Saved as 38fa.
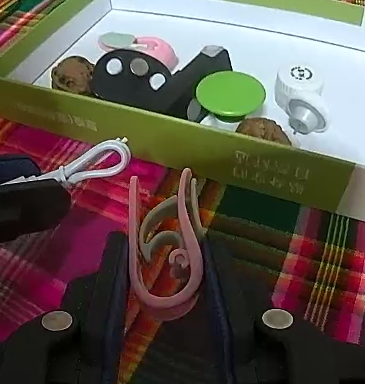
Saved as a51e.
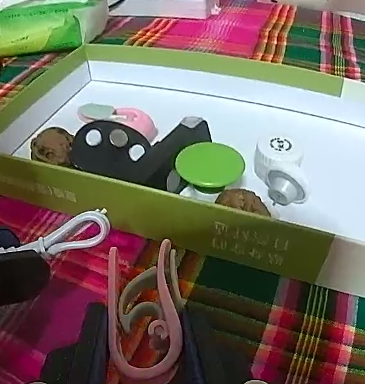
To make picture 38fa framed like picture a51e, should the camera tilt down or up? up
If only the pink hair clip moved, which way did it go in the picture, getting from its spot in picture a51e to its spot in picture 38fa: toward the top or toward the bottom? toward the top
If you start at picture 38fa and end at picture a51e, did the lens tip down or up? up
